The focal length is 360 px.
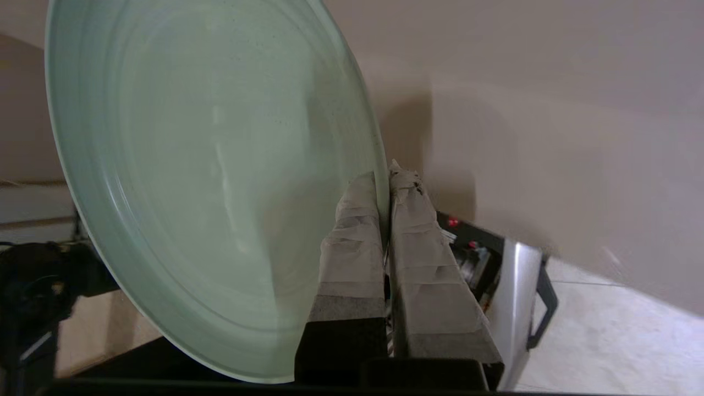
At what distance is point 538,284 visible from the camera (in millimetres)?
862

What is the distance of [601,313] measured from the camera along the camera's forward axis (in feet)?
3.216

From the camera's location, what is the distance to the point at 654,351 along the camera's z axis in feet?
3.057

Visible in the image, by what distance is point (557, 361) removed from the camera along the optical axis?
105.3 centimetres

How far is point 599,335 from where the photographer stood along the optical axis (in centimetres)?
99.0

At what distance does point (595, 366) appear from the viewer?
1006 mm

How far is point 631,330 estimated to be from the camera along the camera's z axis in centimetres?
95.0

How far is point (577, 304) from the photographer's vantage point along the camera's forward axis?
100.7 cm
